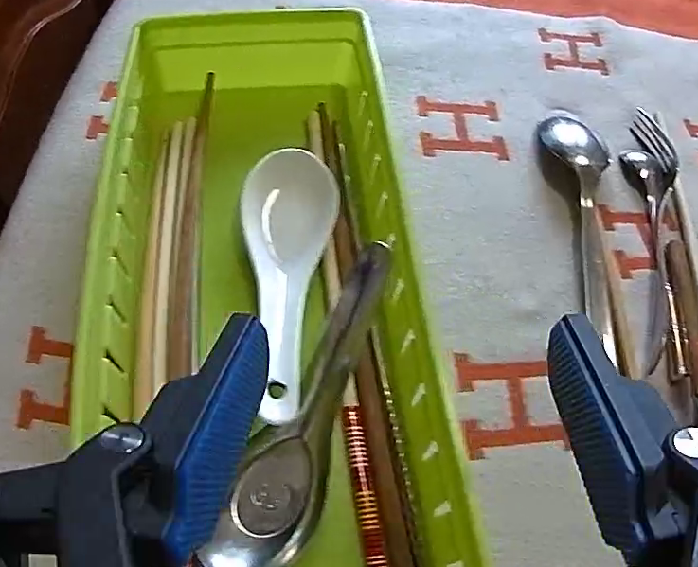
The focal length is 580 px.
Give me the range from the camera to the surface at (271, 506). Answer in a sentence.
The surface at (271, 506) sits about 18.4 cm away.
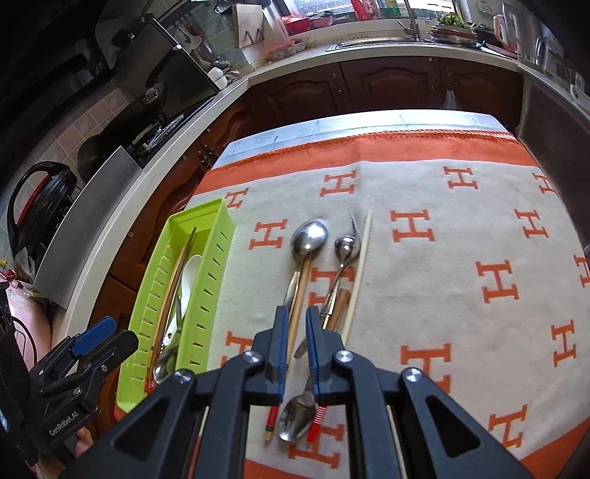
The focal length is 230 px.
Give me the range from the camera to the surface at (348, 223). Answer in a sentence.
The surface at (348, 223) sits about 24.9 cm away.
